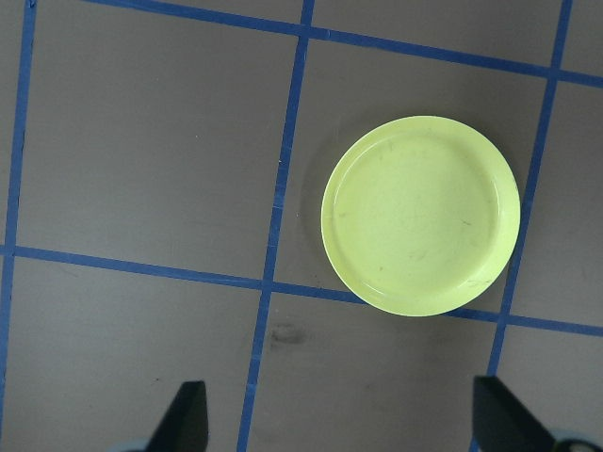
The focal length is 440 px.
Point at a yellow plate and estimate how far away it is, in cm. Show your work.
Position in the image: (419, 217)
Endpoints: (420, 117), (420, 315)
Size in the image = 315 − 117 = 198 px
Physical size ≈ 18.6 cm
Depth = focal length × physical size ÷ size in the image = 440 × 18.6 ÷ 198 = 41.3 cm
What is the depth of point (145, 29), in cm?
38.9
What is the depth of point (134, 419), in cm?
43.7
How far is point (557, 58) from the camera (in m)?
0.405
